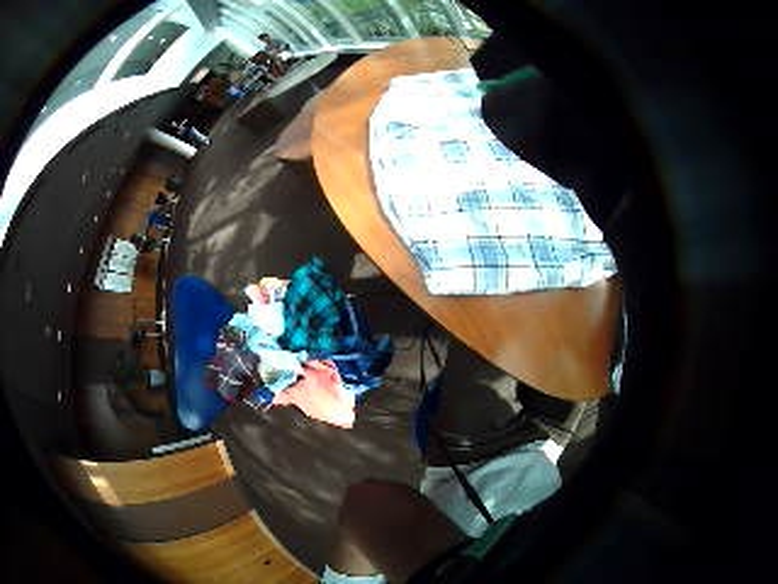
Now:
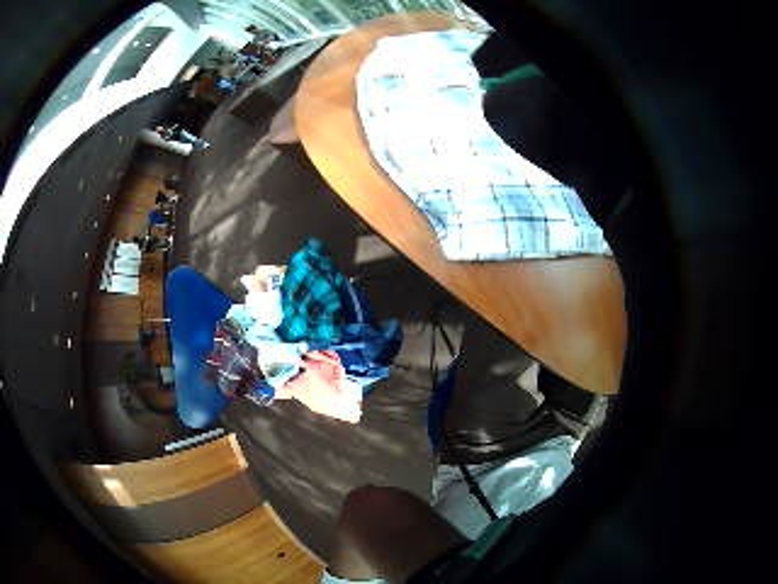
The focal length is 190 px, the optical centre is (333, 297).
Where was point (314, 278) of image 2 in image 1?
[316, 293]
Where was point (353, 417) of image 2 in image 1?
[346, 423]
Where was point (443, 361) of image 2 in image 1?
[430, 373]
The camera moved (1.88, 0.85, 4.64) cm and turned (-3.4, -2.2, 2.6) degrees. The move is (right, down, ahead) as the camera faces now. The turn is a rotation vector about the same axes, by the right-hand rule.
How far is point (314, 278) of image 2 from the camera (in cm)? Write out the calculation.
Same point in image 1: (316, 293)
Lens distortion: small
Without the rotation = (316, 293) rotated by (3.4, 2.2, -2.6) degrees = (323, 282)
Disparity in x = 323 - 314 = 9 px, too small to triangulate
Estimated depth ~ 48.6 cm
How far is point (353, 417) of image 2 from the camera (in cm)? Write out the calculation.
Same point in image 1: (346, 423)
Lens distortion: too large to triangulate
Estimated depth ~ 44.6 cm
